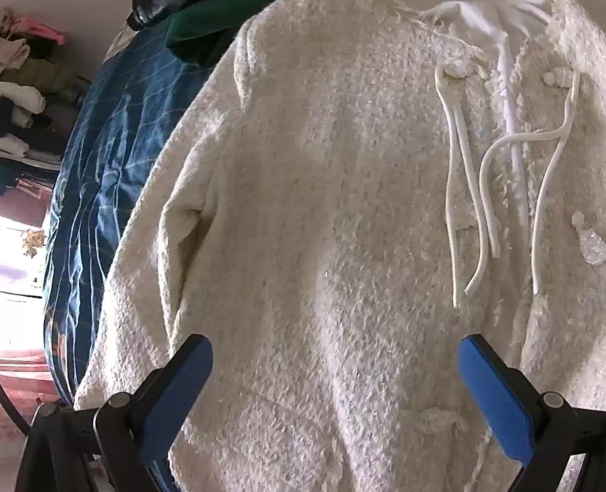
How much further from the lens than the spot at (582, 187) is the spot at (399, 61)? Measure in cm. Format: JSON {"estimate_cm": 5.2}
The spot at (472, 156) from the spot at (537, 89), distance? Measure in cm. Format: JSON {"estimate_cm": 6.7}
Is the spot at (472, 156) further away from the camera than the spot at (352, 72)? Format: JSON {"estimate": false}
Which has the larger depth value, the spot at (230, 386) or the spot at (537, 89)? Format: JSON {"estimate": "spot at (230, 386)"}
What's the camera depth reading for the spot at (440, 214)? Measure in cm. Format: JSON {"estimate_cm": 15.2}
